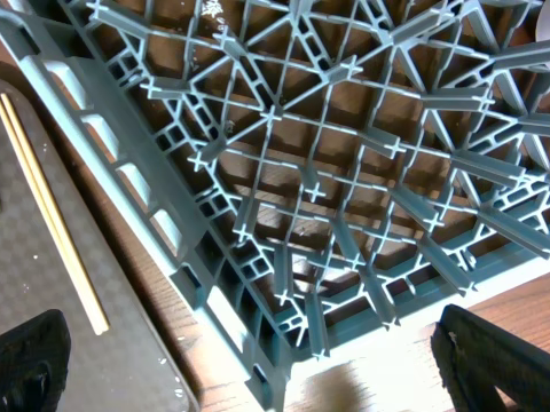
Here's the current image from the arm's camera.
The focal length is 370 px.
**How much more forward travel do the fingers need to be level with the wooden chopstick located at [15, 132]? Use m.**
approx. 0.253 meters

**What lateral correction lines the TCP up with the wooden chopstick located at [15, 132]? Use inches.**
8.1 inches to the left

